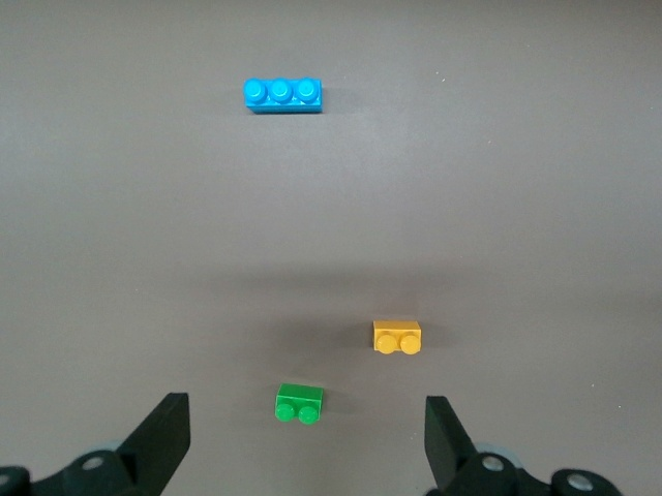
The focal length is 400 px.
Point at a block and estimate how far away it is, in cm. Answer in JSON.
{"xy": [281, 95], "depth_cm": 48.5}
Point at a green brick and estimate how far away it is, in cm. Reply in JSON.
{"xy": [297, 400], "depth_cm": 55.5}
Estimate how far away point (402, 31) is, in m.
0.512
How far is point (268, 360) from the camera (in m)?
0.590
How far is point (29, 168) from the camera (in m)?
0.554
